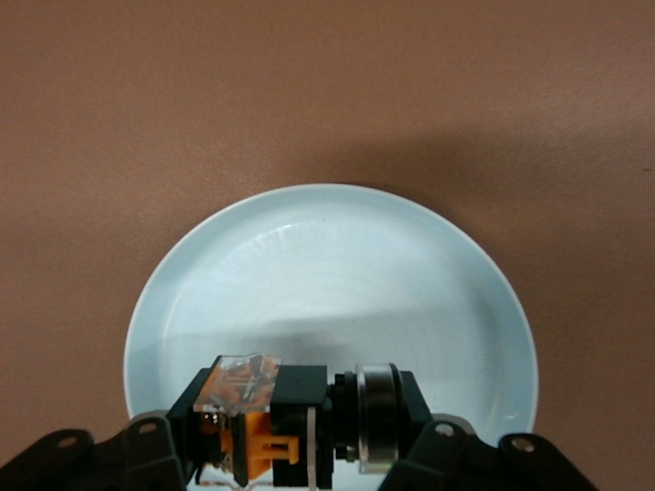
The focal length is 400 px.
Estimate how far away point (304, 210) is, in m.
0.170
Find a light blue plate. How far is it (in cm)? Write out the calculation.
Position in the image: (338, 276)
Endpoints: (142, 293), (527, 322)
Size in pixels = sqrt((527 - 142)**2 + (322 - 293)**2) = 386 px
Real size ~ 16.7 cm
Depth = focal length * real size / size in pixels = 400 * 16.7 / 386 = 17.3 cm
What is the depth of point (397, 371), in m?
0.141
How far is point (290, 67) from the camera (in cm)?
17.2
